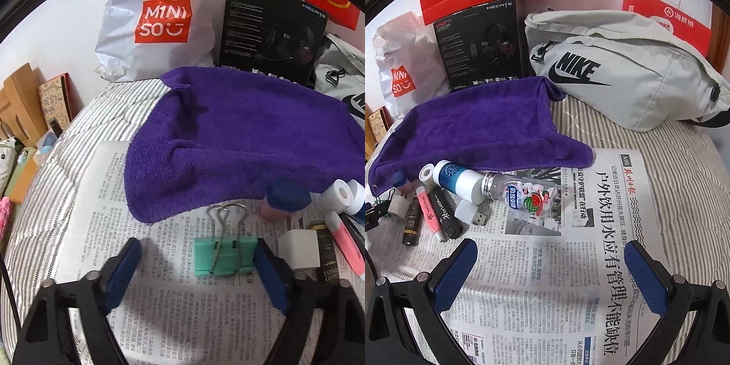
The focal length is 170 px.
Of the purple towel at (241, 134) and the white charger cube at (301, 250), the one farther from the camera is the purple towel.
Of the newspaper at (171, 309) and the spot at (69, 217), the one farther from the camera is the spot at (69, 217).
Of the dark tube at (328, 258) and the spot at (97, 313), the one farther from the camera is the dark tube at (328, 258).
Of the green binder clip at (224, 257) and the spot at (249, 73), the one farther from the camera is the spot at (249, 73).
